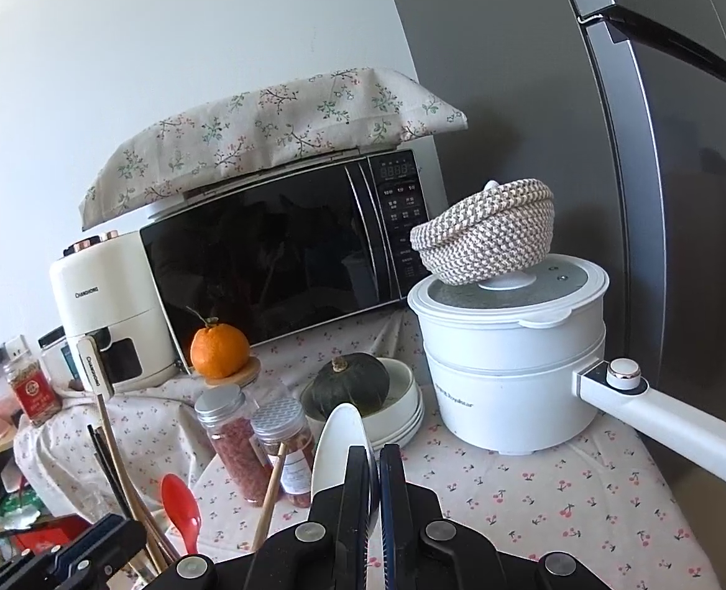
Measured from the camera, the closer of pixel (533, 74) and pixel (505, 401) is pixel (505, 401).
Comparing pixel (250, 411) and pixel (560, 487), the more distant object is pixel (250, 411).
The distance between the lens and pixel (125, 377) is 0.595 meters.
